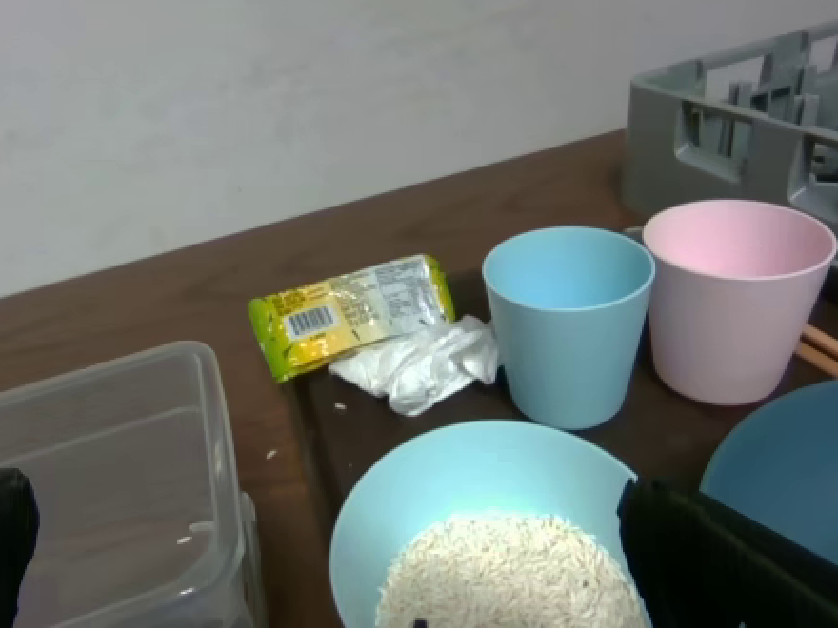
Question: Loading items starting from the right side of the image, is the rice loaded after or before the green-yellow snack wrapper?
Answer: before

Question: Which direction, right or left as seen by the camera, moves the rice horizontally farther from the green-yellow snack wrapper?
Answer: right

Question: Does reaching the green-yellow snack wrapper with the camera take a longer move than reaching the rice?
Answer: yes

